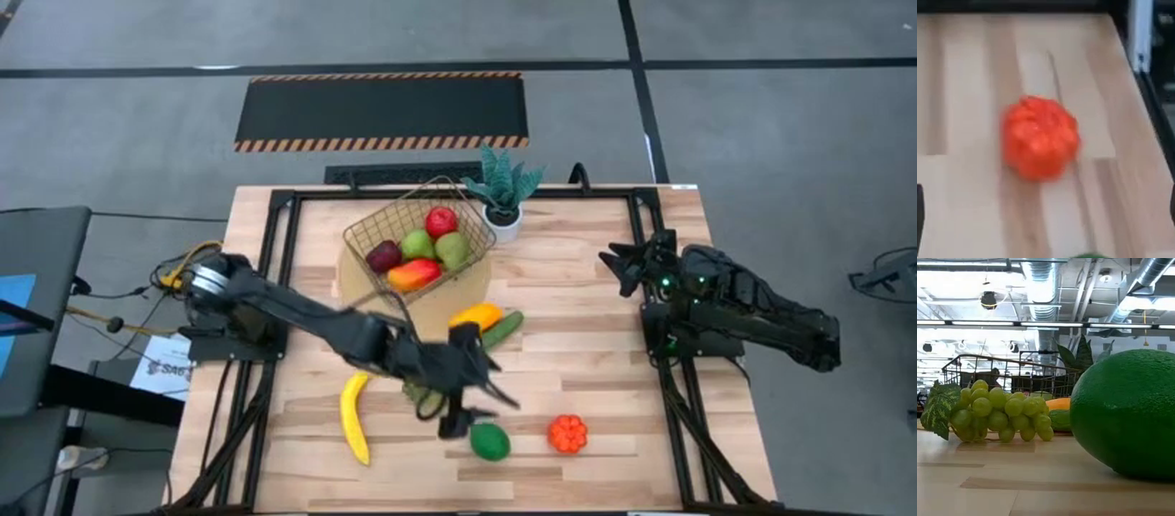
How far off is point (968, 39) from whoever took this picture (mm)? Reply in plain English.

Depth: 467 mm.

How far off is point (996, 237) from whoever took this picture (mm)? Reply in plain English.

Depth: 333 mm.

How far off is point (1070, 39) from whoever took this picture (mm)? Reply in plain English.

Depth: 496 mm.

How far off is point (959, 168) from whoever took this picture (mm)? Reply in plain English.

Depth: 365 mm.

